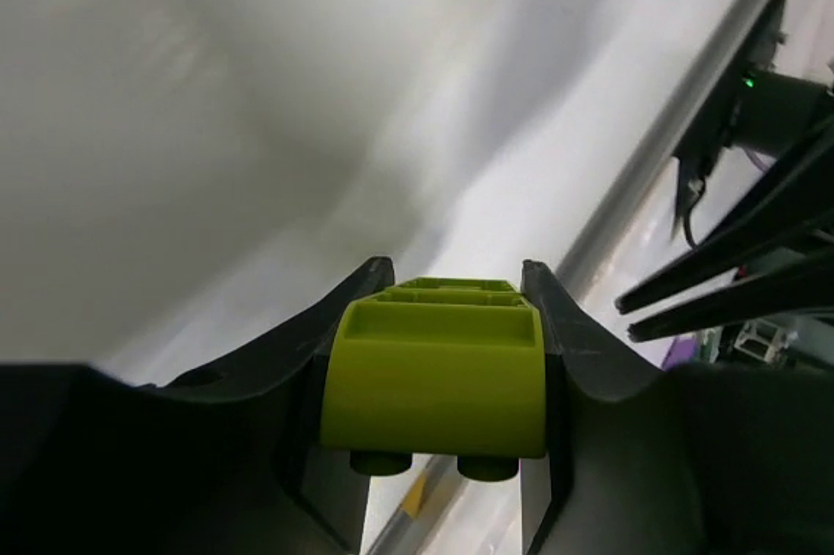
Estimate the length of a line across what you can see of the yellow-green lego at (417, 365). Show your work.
Actual size: about 3.1 cm
Edges: (330, 362), (544, 371)
Size in pixels = sqrt((544 - 330)^2 + (371 - 362)^2) = 214 px
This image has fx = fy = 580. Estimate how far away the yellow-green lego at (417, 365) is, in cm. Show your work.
Distance = focal length * actual size / size in pixels = 580 * 3.1 / 214 = 8.4 cm
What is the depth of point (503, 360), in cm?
8.5
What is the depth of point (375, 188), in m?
0.174
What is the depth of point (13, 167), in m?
0.097
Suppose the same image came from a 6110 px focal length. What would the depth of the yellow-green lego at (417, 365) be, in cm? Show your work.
Distance = focal length * actual size / size in pixels = 6110 * 3.1 / 214 = 88.5 cm
